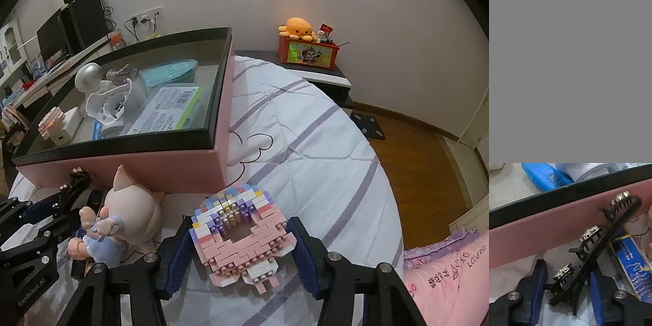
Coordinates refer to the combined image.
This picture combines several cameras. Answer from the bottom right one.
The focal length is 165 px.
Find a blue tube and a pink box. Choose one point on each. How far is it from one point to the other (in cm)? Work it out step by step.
Blue tube: pixel (545, 174), depth ≈ 15.5 cm
Pink box: pixel (542, 230), depth ≈ 10.9 cm
Difference in the image plane ≈ 5.2 cm
Depth difference = 15.5 - 10.9 = 4.6 cm
Total distance = √(difference in the image plane² + depth difference²) = √(5.2² + 4.6²) = 6.9 cm
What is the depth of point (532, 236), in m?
0.111
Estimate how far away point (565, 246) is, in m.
0.133
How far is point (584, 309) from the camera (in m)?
0.103
